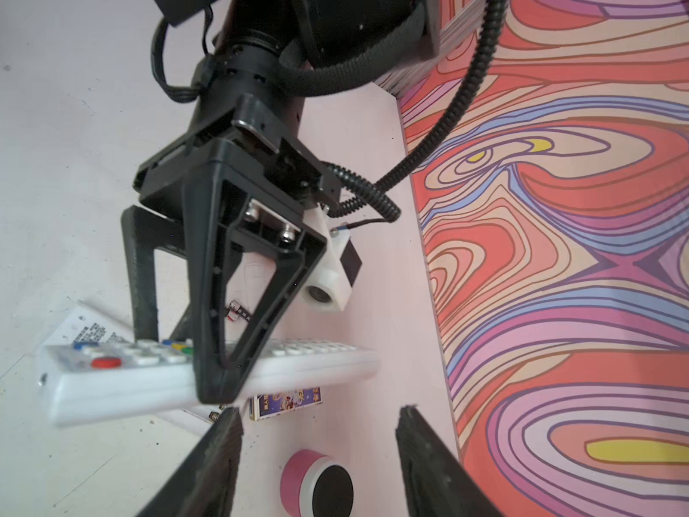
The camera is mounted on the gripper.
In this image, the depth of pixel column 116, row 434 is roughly 23cm.
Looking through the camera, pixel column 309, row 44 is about 14cm away.
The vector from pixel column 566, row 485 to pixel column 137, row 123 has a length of 74cm.
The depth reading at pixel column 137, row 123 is 31cm.
